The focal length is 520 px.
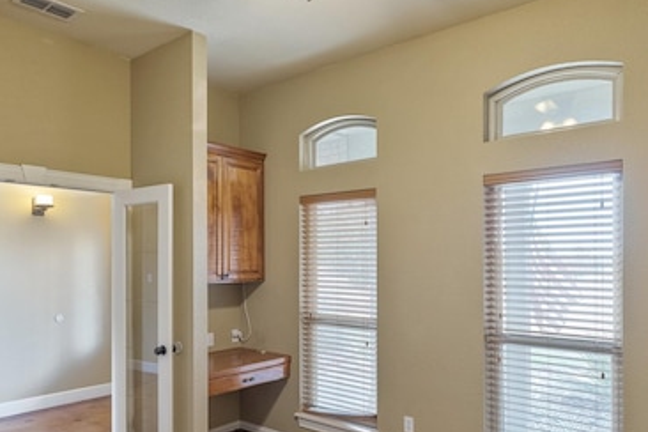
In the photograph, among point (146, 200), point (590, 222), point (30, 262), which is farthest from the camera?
point (30, 262)

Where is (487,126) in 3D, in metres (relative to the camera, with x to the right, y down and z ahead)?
(1.04, -0.57, 3.53)

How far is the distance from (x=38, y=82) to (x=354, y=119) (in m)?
2.31

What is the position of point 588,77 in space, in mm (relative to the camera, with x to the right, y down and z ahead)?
(1513, -790, 3226)

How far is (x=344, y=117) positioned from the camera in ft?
13.8

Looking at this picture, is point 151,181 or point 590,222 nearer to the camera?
point 590,222

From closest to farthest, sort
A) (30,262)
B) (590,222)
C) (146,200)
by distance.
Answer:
(590,222), (146,200), (30,262)

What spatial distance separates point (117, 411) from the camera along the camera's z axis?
3709 mm

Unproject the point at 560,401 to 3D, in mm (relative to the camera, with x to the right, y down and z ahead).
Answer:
(1385, 1103, 3145)

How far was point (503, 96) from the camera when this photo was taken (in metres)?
3.53

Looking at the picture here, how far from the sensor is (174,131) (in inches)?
145

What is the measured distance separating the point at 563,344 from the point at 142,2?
3.23 m

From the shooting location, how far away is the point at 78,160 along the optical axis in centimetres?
367

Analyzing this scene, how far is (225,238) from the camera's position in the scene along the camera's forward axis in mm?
4269

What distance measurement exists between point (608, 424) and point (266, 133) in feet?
10.9

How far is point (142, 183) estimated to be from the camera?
3903 mm

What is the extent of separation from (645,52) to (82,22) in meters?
3.33

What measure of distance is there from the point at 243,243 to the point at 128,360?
134cm

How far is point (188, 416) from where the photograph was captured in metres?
3.43

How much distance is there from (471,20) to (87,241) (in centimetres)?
489

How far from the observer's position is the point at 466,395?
11.2 feet

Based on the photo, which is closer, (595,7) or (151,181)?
(595,7)

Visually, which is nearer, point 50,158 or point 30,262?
point 50,158
